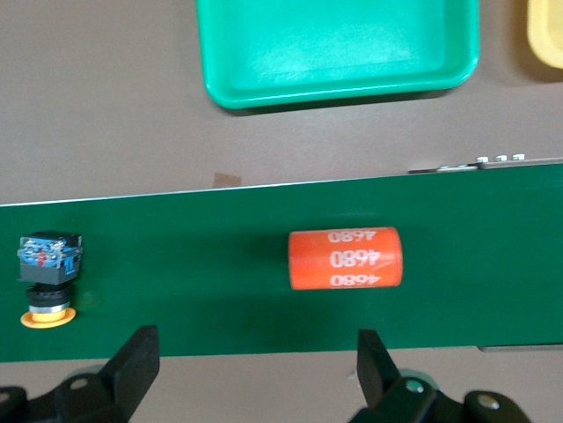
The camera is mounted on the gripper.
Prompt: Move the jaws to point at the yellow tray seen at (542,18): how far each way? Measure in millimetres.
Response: 235 millimetres right / 211 millimetres up

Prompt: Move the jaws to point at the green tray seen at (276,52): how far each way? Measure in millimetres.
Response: 6 millimetres right / 198 millimetres up

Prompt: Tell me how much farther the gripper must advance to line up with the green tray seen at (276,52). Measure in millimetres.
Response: 198 millimetres

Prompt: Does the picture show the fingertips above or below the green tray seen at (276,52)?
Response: below

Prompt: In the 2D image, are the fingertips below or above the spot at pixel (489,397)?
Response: above

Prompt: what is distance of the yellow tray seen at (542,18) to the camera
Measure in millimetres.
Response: 292 millimetres

